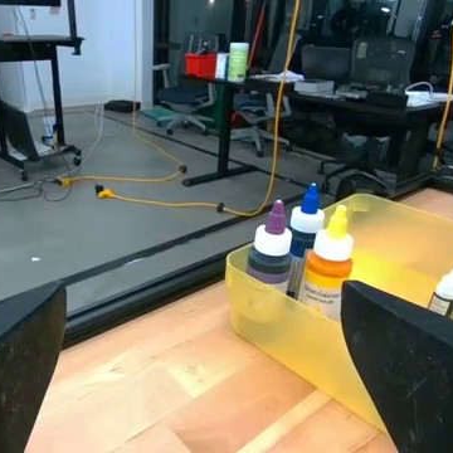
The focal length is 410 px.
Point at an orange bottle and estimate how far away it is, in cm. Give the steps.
Location: (329, 264)
Edges: (308, 255), (351, 266)
Span in pixels = √((351 − 308)² + (266 − 255)²) = 44 px
Physical span ≈ 3.2 cm
Distance = focal length × physical span ÷ span in pixels = 410 × 3.2 ÷ 44 = 29.8 cm
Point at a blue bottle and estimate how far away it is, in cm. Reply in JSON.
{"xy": [308, 215], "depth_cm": 34.4}
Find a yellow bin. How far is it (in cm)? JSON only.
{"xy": [412, 244], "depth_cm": 45.3}
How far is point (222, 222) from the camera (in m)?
2.395
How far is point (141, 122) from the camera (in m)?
4.463
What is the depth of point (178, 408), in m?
0.284
